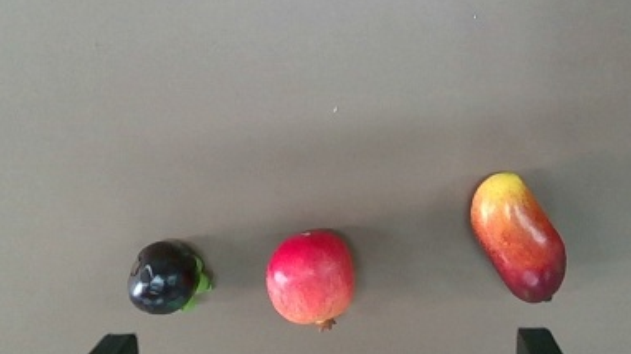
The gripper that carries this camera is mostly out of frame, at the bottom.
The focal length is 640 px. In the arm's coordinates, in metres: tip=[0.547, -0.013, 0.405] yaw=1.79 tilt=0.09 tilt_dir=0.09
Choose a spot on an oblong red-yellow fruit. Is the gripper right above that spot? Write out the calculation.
Oblong red-yellow fruit: pixel (516, 235)
Where the gripper would land: (365, 89)
Gap right in the image ≈ 0.127 m
Gap up in the image ≈ -0.120 m
Image right, in the arm's axes = (cos(yaw), sin(yaw)) = (cos(1.79), sin(1.79)) = (-0.217, 0.976)
Image up, in the arm's axes = (-sin(yaw), cos(yaw)) = (-0.976, -0.217)
Move = gap right · image right + gap up · image up = 0.127 · (-0.217, 0.976) + (-0.120) · (-0.976, -0.217) = (0.090, 0.150) m
New position = tip + move = (0.547, -0.013) + (0.090, 0.150) = (0.637, 0.137) m
Length of the move = √(0.090² + 0.150²) = 0.175 m
Lined up (within 0.02 m)? 0.175 ≥ 0.02, so no
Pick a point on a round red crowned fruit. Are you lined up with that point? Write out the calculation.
Round red crowned fruit: pixel (313, 278)
Where the gripper would land: (365, 89)
Gap right in the image ≈ -0.045 m
Gap up in the image ≈ -0.149 m
Image right, in the arm's axes = (cos(yaw), sin(yaw)) = (cos(1.79), sin(1.79)) = (-0.217, 0.976)
Image up, in the arm's axes = (-sin(yaw), cos(yaw)) = (-0.976, -0.217)
Move = gap right · image right + gap up · image up = -0.045 · (-0.217, 0.976) + (-0.149) · (-0.976, -0.217) = (0.155, -0.012) m
New position = tip + move = (0.547, -0.013) + (0.155, -0.012) = (0.702, -0.025) m
Length of the move = √(0.155² + (-0.012)²) = 0.155 m
Lined up (within 0.02 m)? 0.155 ≥ 0.02, so no
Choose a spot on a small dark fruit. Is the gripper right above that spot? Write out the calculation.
Small dark fruit: pixel (166, 278)
Where the gripper would land: (365, 89)
Gap right in the image ≈ -0.172 m
Gap up in the image ≈ -0.151 m
Image right, in the arm's axes = (cos(yaw), sin(yaw)) = (cos(1.79), sin(1.79)) = (-0.217, 0.976)
Image up, in the arm's axes = (-sin(yaw), cos(yaw)) = (-0.976, -0.217)
Move = gap right · image right + gap up · image up = -0.172 · (-0.217, 0.976) + (-0.151) · (-0.976, -0.217) = (0.185, -0.135) m
New position = tip + move = (0.547, -0.013) + (0.185, -0.135) = (0.732, -0.148) m
Length of the move = √(0.185² + (-0.135)²) = 0.229 m
Lined up (within 0.02 m)? 0.229 ≥ 0.02, so no
